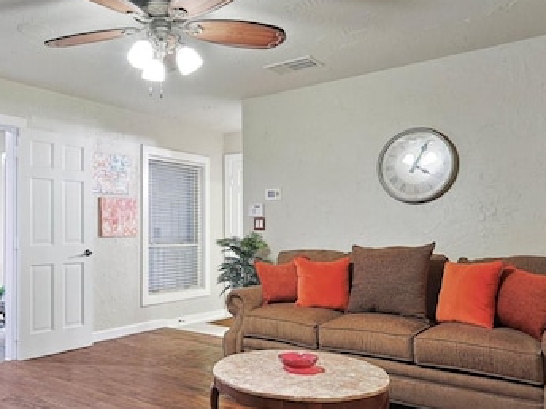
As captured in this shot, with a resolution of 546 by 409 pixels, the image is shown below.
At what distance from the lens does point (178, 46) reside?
9.14 feet

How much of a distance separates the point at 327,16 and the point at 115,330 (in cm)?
372

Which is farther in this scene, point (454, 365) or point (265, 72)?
point (265, 72)

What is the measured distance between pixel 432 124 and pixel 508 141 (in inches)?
22.1

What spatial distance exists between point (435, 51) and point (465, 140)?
721 millimetres

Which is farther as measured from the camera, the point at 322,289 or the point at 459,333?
the point at 322,289

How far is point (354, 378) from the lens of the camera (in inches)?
96.6

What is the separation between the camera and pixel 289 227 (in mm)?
4856

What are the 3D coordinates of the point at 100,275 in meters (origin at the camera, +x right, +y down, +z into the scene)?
(-1.86, 0.76, 4.91)

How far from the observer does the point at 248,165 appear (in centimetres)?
514

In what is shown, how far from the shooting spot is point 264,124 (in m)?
5.07

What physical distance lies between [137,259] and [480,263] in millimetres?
3499

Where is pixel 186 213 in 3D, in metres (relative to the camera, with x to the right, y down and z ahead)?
(-1.19, 0.12, 6.41)

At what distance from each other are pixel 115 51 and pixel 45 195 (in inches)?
63.2

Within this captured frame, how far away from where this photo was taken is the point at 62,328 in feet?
14.2

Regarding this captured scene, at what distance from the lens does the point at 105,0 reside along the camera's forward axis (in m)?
2.21

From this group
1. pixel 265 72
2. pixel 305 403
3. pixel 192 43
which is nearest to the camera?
pixel 305 403

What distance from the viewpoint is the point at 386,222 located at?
4.38m

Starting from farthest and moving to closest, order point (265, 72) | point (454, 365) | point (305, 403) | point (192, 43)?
point (265, 72) > point (192, 43) > point (454, 365) > point (305, 403)

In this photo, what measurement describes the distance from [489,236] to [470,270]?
2.32 feet

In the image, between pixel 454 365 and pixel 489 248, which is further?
pixel 489 248

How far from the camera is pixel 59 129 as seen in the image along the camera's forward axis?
4552mm

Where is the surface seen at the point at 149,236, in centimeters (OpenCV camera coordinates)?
(-154, 40, 577)
